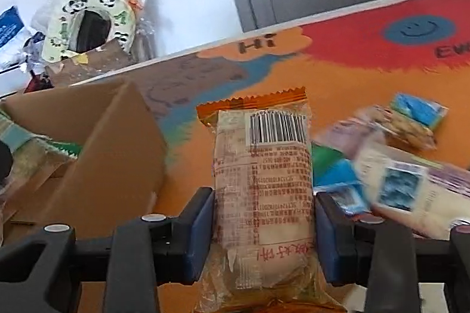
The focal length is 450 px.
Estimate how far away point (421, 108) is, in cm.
35.7
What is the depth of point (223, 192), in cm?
12.6
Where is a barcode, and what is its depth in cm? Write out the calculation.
Pixel: (264, 126)
Opposite edges: (246, 128), (306, 127)
Size in the image = sqrt((306 - 246)**2 + (128 - 127)**2) = 60 px
True size ~ 1.8 cm
Depth = focal length * true size / size in the image = 450 * 1.8 / 60 = 13.5 cm
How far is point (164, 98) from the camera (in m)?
0.539
